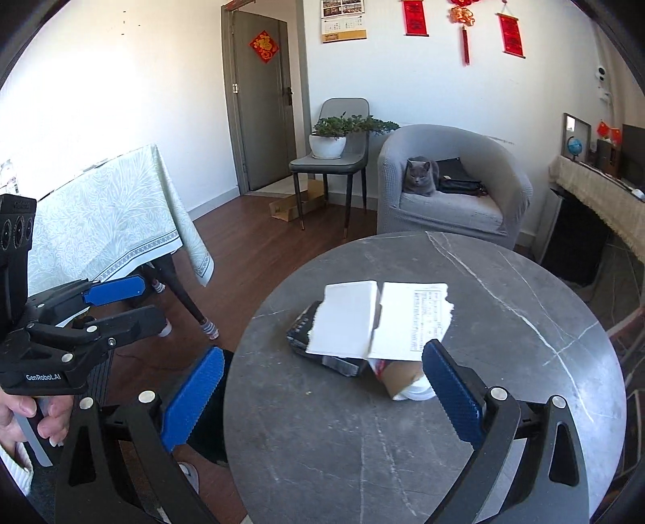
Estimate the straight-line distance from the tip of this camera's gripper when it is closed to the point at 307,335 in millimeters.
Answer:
78

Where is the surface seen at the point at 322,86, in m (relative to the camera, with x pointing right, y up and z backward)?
(0.006, 1.306, -1.387)

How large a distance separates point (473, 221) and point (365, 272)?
860mm

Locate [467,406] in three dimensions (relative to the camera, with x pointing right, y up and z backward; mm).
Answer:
(49, -45, -64)

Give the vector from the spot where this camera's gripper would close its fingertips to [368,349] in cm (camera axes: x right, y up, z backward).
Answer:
(3.2, -1.9, -4.0)

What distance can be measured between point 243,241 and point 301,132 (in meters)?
1.908

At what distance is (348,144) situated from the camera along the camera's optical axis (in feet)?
4.694

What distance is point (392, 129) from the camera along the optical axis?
4.027ft

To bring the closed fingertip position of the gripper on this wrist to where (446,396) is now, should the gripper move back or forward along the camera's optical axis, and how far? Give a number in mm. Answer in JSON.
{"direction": "back", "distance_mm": 50}

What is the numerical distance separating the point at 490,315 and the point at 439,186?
38.78 inches

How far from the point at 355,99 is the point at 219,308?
4.871ft

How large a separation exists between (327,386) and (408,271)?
0.185 m

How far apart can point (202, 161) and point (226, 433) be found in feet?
7.269

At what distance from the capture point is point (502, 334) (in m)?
0.207

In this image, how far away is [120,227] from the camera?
441 mm

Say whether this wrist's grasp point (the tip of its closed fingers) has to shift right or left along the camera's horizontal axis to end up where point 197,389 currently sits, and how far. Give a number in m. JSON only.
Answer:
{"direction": "left", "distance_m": 0.050}

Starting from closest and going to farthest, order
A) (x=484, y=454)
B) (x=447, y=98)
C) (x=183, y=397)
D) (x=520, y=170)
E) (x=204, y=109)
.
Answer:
(x=484, y=454)
(x=183, y=397)
(x=520, y=170)
(x=447, y=98)
(x=204, y=109)

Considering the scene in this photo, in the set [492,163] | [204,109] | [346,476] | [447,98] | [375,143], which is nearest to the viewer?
[346,476]

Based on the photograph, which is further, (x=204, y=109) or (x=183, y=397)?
(x=204, y=109)

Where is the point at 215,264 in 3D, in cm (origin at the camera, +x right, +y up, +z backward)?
(-60.1, 4.1, -131.0)

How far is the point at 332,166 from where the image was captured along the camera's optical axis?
1237 mm

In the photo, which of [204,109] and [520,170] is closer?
[520,170]

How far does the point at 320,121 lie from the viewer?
1.199 m

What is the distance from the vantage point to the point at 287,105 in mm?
2326

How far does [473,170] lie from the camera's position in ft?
3.588

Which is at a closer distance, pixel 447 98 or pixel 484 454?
pixel 484 454

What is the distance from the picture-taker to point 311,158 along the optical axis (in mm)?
1397
